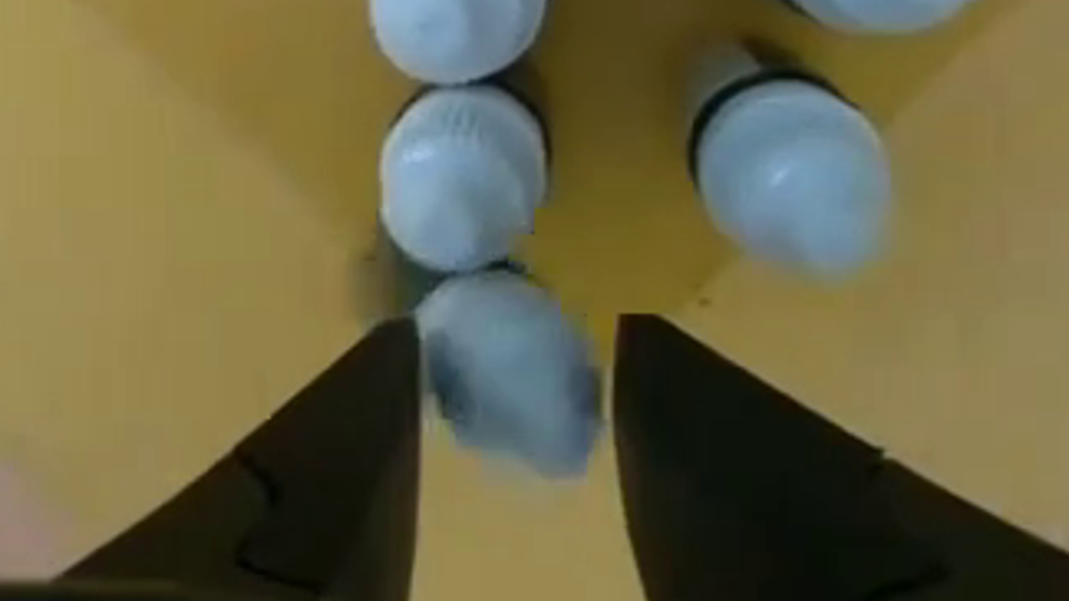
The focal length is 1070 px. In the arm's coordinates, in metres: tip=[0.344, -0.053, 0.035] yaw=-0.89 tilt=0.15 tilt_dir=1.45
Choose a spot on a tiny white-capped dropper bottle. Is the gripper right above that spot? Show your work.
Tiny white-capped dropper bottle: pixel (499, 368)
Where the gripper would land: (483, 365)
Offset right in the picture ≈ 0.001 m
Offset up in the picture ≈ 0.000 m
Picture right, in the arm's axes = (cos(yaw), sin(yaw)) = (cos(-0.89), sin(-0.89)) = (0.629, -0.777)
Picture up, in the arm's axes = (-sin(yaw), cos(yaw)) = (0.777, 0.629)
Move = offset right · picture right + offset up · picture up = 0.001 · (0.629, -0.777) + 0.000 · (0.777, 0.629) = (0.001, -0.001) m
New position = tip + move = (0.344, -0.053) + (0.001, -0.001) = (0.345, -0.054) m
Distance to move = √(0.001² + (-0.001)²) = 0.001 m
Lined up (within 0.02 m)? 0.001 < 0.02, so yes
